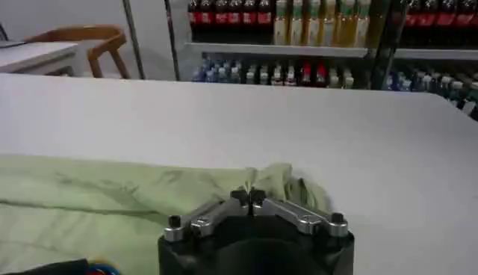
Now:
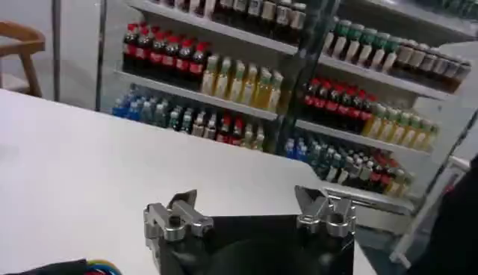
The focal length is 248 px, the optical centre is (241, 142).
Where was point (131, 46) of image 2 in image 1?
[196, 13]
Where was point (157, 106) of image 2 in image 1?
[232, 70]
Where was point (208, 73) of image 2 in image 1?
[279, 20]
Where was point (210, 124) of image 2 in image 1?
[289, 77]
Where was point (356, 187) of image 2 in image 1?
out of view
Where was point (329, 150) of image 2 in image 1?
[444, 79]
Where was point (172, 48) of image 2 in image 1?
[236, 3]
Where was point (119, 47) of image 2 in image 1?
[185, 17]
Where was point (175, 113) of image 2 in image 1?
[251, 74]
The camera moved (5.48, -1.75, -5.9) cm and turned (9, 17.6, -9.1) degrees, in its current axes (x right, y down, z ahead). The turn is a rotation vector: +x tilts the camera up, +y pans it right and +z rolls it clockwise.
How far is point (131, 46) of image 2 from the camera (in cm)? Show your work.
Match in image 1: (196, 13)
Lens distortion: small
Without the rotation = (196, 13) rotated by (-9, -17.6, 9.1) degrees = (136, 38)
Shift in y = 38 - 46 = -8 px, too small to triangulate
Depth by eye ≈ 123.5 cm
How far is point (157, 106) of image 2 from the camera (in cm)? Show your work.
Match in image 1: (232, 70)
Lens distortion: small
Without the rotation = (232, 70) rotated by (-9, -17.6, 9.1) degrees = (163, 101)
Shift in x = 163 - 157 = 6 px, too small to triangulate
Depth by eye ≈ 135.5 cm
